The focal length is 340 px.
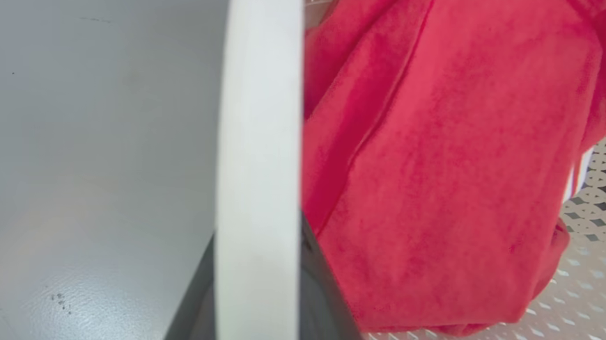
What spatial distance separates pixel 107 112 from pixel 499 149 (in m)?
0.189

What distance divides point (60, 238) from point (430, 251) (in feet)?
0.634

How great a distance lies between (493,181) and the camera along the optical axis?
14.6cm

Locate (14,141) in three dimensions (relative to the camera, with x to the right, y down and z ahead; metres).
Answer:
(-0.151, -0.016, 0.158)

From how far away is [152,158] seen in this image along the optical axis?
19.5 cm

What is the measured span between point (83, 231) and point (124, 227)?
2.3cm

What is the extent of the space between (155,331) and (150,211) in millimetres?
80

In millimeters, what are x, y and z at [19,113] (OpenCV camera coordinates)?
(-146, -30, 156)

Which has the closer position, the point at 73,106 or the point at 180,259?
the point at 73,106

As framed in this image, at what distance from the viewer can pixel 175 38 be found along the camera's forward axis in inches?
7.37

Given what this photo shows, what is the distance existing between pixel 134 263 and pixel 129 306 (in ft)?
0.094

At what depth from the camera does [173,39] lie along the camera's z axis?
0.612 ft

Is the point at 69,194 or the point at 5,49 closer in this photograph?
the point at 5,49

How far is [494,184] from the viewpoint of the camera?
0.480 feet

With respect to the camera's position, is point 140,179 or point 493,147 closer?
point 493,147

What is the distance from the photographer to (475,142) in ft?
0.468

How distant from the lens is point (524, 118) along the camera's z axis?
0.475 feet

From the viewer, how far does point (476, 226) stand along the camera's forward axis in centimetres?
14.7

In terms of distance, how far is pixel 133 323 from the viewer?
0.647ft

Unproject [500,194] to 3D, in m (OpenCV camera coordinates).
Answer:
(0.078, 0.010, 0.147)

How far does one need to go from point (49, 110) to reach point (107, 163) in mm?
41
